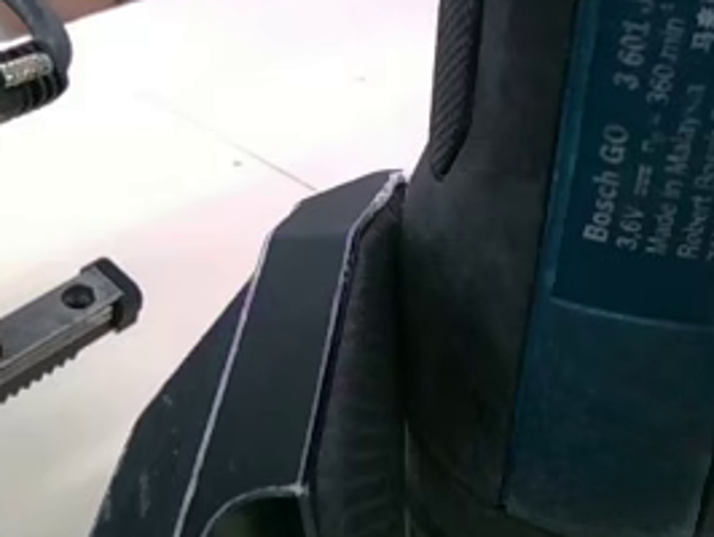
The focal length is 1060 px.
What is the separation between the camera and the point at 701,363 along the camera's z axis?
7.3 cm

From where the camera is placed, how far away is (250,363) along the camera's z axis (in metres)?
0.069

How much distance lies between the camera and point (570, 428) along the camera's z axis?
7.8 centimetres

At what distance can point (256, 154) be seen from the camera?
0.476 meters

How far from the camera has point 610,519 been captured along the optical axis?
0.082m

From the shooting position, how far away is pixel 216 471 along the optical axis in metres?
0.064

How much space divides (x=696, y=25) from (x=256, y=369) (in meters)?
0.035

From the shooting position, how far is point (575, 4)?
6.2 cm

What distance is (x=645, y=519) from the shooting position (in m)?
0.081

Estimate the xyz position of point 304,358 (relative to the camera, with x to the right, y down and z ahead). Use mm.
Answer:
(-3, 5, 68)

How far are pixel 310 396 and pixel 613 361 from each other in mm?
22

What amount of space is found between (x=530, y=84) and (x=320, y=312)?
2.1 cm

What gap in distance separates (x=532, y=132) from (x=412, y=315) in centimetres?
2.2

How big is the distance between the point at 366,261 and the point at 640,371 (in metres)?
0.021

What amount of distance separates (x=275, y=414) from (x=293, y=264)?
15 millimetres

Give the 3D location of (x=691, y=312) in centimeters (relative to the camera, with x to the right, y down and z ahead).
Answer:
(2.3, 0.3, 7.0)

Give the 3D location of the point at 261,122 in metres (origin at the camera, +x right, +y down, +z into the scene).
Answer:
(-0.044, -0.070, 0.505)

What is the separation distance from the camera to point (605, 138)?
65 mm
